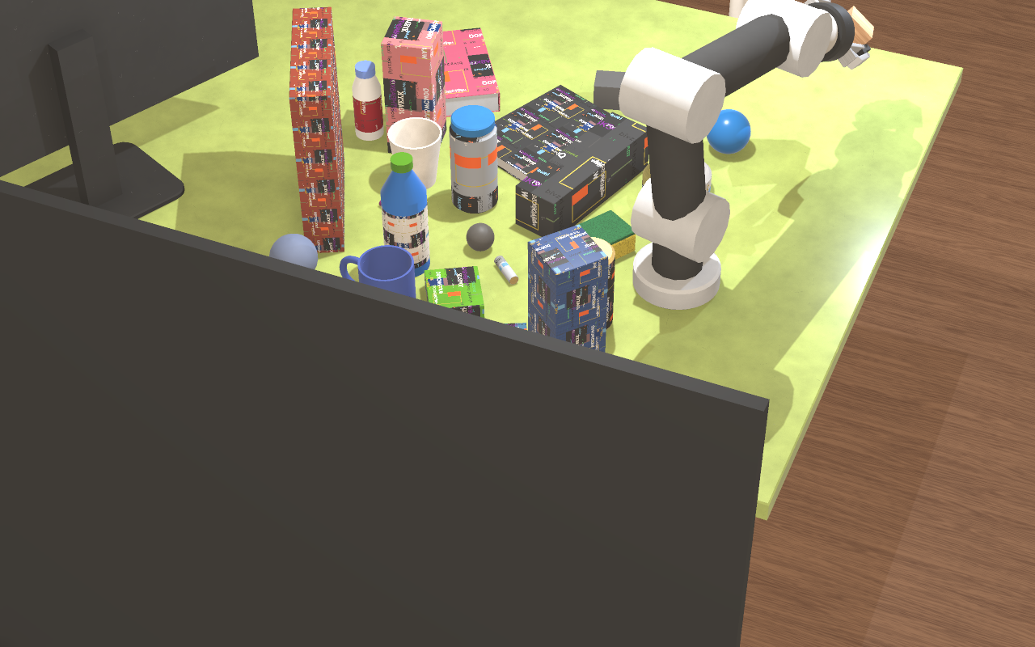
Measured point to point, the box at pixel <455, 289> and the monitor at pixel <107, 82> are 0.58 m apart.
The camera depth at the jar at pixel <474, 158> is 2.54 m.
The camera sees the box at pixel <455, 289> at a depth of 2.45 m.
The monitor at pixel <107, 82> is at a depth of 2.55 m.
In camera coordinates, the surface at <843, 33> has a depth of 2.52 m.
